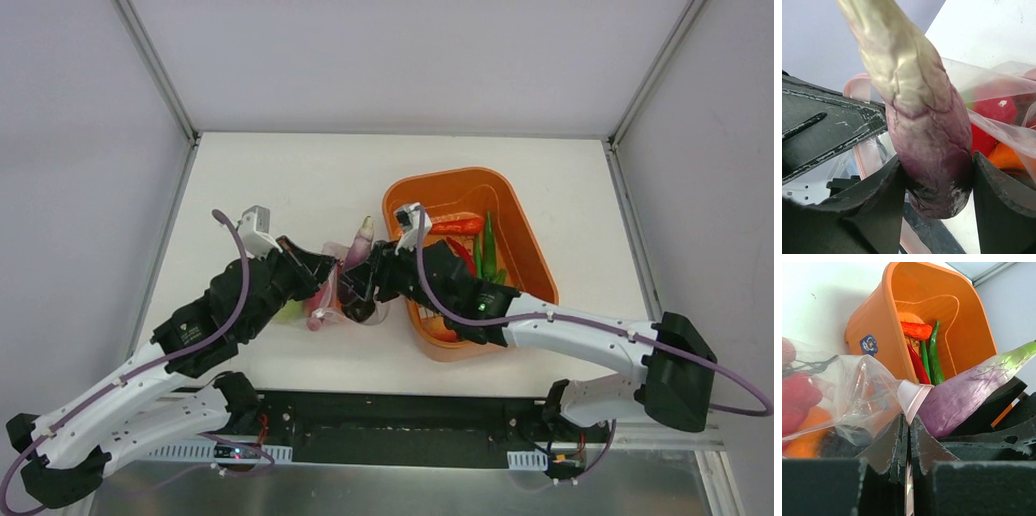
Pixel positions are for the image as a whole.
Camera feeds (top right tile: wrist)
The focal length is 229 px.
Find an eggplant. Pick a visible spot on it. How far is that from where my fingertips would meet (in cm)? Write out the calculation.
Where the fingertips would meet: at (937, 152), depth ≈ 14.9 cm
Eggplant: at (929, 127), depth ≈ 9.9 cm
Forward = object depth - fingertip depth = 9.9 - 14.9 = -5.0 cm
Right of the fingertips ≈ -0.3 cm
Down from the fingertips ≈ -1.7 cm
Straight-line distance = √(forward² + right² + down²) = √((-5.0)² + (-0.3)² + (-1.7)²) = 5.3 cm
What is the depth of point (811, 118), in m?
0.113
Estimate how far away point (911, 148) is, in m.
0.105
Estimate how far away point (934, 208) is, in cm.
13.2
